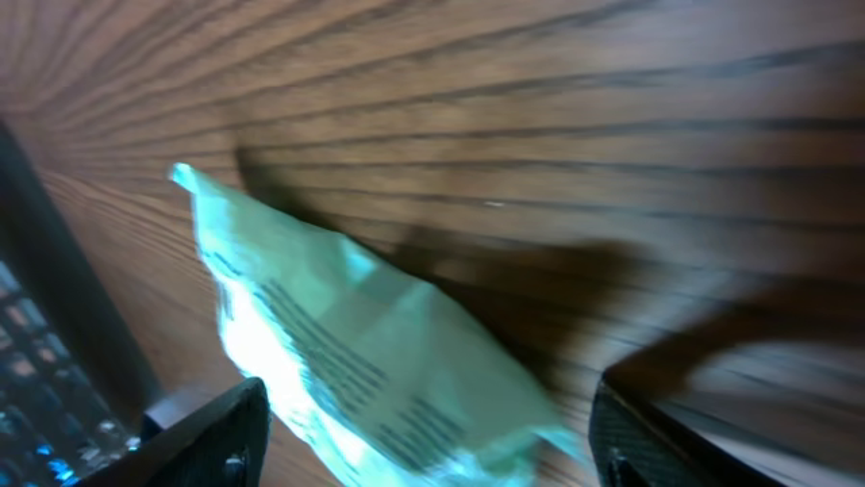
> Depth reading at the green packet in centimetres? A rough figure will do.
Its depth is about 9 centimeters.
